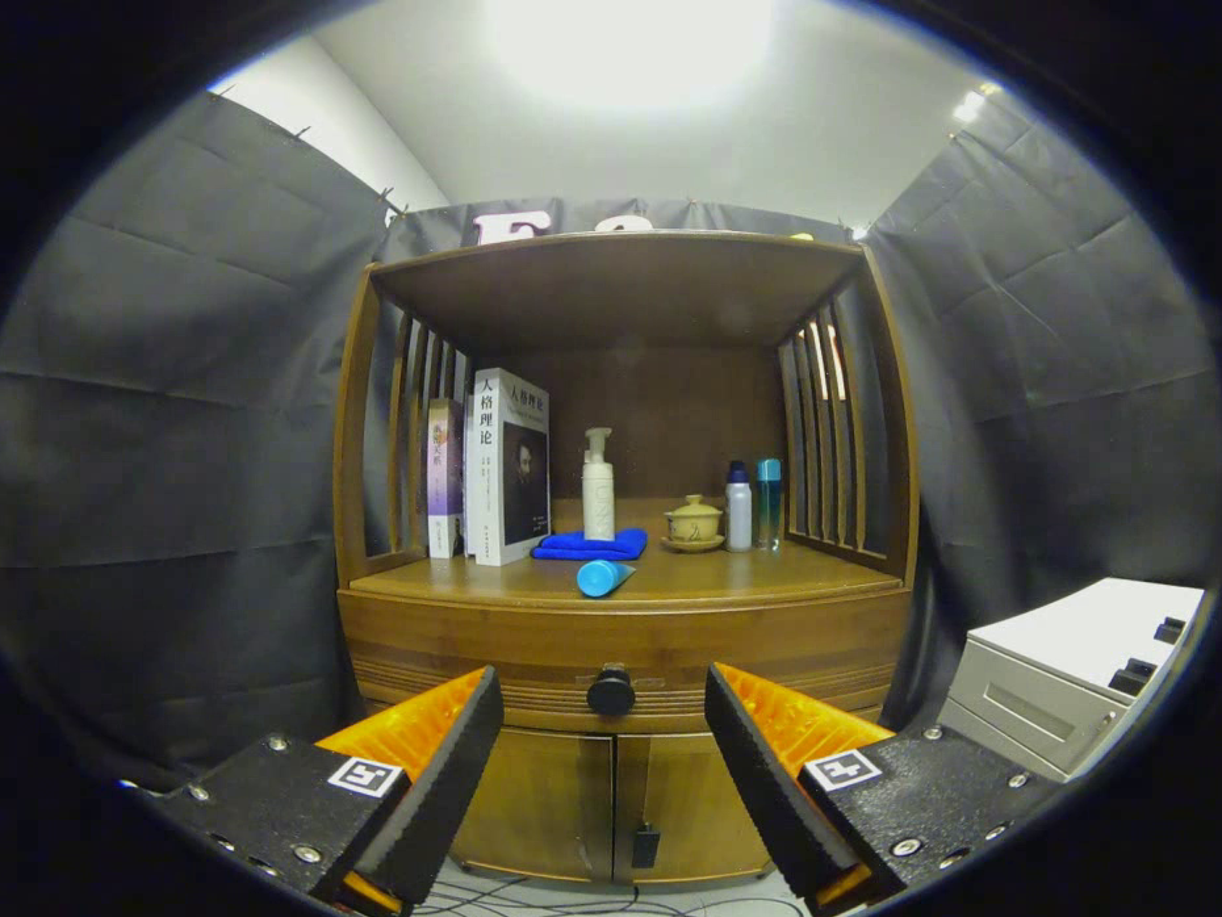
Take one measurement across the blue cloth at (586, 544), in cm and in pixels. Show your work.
True size ≈ 13.8 cm
Edge pixels: (539, 544), (645, 544)
Size in the image = 645 − 539 = 106 px
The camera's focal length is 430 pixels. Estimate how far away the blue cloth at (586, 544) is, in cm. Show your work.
Depth = focal length × true size / size in the image = 430 × 13.8 / 106 = 56.0 cm
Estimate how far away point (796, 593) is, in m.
0.328
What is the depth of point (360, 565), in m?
0.388
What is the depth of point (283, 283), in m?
0.771
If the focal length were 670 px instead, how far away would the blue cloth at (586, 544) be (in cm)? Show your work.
Depth = focal length × true size / size in the image = 670 × 13.8 / 106 = 87.2 cm
